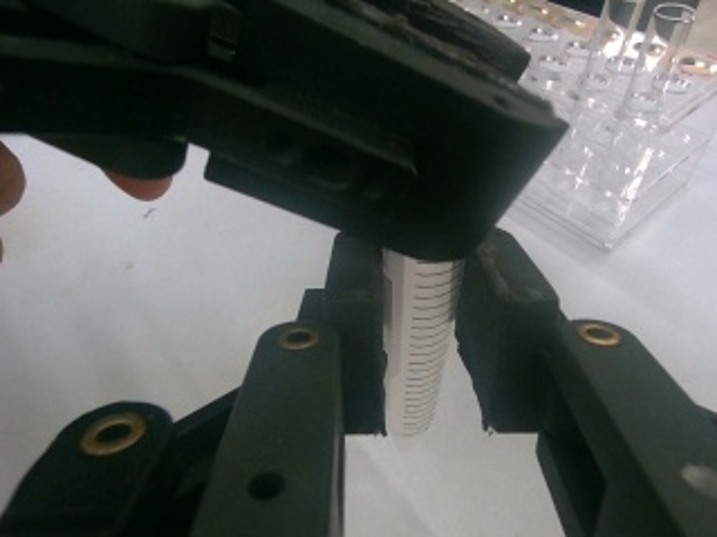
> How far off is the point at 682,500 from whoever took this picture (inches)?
1.8 inches
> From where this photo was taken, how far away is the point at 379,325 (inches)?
3.1 inches
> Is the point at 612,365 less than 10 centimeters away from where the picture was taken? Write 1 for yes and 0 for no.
1
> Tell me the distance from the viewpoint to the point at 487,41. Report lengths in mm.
87 millimeters
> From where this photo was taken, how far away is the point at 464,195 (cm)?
6.8 centimeters
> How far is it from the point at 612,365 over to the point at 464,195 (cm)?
3.1 centimeters
